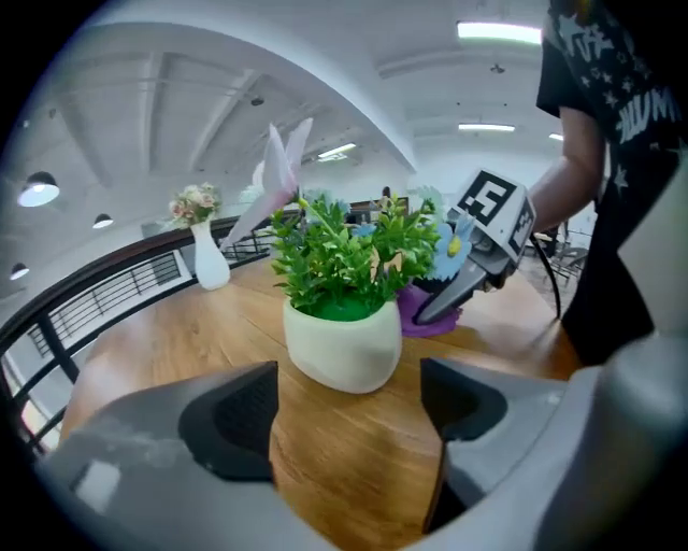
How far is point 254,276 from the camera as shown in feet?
1.614

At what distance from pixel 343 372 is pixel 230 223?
0.814 m

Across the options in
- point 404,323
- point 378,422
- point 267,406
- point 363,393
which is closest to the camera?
point 267,406

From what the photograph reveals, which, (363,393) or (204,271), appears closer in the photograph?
(363,393)

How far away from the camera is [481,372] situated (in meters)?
0.049

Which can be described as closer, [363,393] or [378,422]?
[378,422]

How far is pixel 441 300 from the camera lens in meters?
0.167

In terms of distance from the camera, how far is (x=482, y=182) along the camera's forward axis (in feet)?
0.415

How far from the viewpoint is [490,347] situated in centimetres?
15.1

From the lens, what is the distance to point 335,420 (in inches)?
4.36

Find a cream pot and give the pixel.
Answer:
[341, 342]

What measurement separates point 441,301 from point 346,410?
147 mm

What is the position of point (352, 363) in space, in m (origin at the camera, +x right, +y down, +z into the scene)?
(0.004, 0.063, 0.112)

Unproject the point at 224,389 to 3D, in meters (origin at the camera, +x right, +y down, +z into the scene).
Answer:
(-0.044, 0.040, 0.043)

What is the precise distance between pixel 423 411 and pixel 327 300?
124 millimetres

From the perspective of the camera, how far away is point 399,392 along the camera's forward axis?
12.8 cm

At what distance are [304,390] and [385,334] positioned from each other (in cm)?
10.3

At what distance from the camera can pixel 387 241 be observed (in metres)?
0.101
